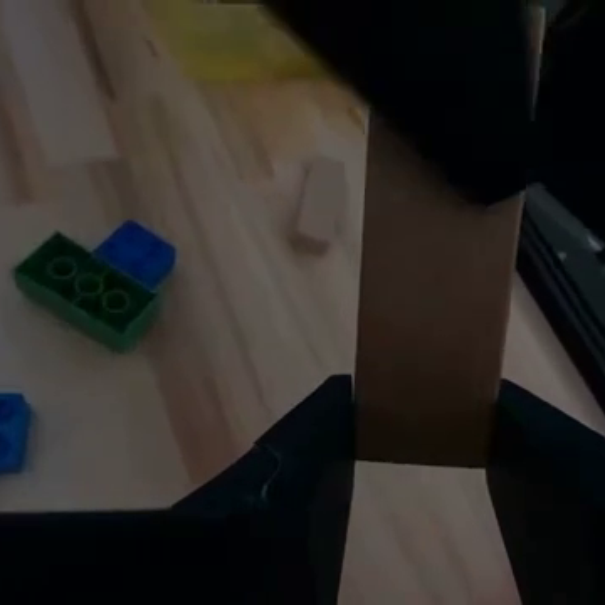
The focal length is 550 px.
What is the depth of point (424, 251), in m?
0.089
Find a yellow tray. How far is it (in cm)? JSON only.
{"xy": [227, 42], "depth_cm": 38.8}
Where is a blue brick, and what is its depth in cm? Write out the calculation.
Location: (135, 251)
Opposite edges: (110, 235), (169, 271)
Span in the image = sqrt((169 - 110)**2 + (271 - 235)**2) = 69 px
Real span ~ 3.7 cm
Depth = focal length * real span / span in the image = 550 * 3.7 / 69 = 29.5 cm
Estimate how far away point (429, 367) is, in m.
0.093
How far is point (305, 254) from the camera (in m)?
0.365
